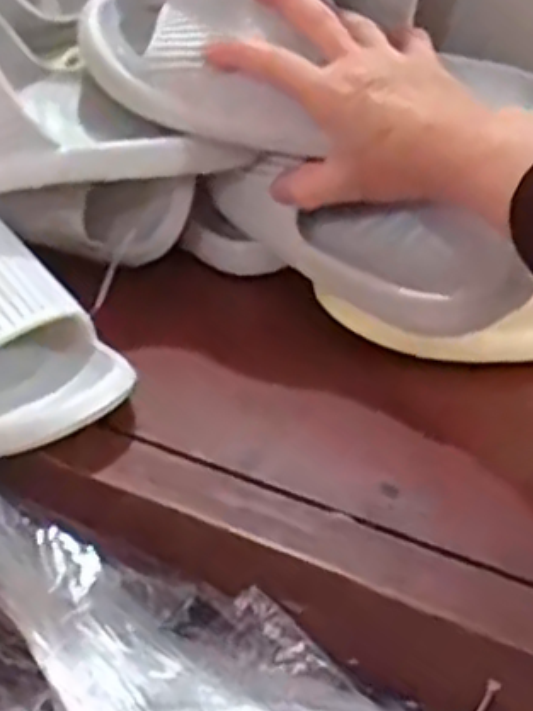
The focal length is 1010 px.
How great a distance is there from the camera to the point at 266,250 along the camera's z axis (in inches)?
23.96

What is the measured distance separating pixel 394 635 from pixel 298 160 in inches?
10.81

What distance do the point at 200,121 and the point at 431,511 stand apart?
9.81 inches

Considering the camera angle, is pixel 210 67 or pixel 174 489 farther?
pixel 210 67

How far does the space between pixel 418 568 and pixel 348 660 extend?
5.8 cm

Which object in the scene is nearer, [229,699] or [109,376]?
[229,699]

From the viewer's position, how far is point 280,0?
545mm

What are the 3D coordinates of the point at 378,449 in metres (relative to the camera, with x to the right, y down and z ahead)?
(0.055, 0.047, 0.505)

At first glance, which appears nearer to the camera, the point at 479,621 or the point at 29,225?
the point at 479,621

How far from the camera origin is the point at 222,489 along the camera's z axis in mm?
478

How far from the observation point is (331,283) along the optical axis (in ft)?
1.857

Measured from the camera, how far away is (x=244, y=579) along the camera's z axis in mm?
461

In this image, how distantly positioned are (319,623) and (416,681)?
4.8 cm

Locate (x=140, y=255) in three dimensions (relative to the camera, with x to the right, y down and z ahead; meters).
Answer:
(-0.077, -0.060, 0.612)

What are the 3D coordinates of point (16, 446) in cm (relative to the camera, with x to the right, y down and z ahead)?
(-12.1, 4.4, 48.4)

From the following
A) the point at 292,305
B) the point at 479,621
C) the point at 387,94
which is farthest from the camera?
the point at 292,305

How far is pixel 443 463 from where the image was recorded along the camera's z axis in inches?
19.48

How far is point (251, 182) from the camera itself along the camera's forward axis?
60.9 centimetres

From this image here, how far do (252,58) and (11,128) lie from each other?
0.134m

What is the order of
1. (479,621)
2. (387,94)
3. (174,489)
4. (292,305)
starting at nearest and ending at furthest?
(479,621) → (174,489) → (387,94) → (292,305)

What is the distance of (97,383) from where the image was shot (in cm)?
50.9

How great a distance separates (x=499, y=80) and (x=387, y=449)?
0.234m

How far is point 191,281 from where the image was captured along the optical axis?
0.642m
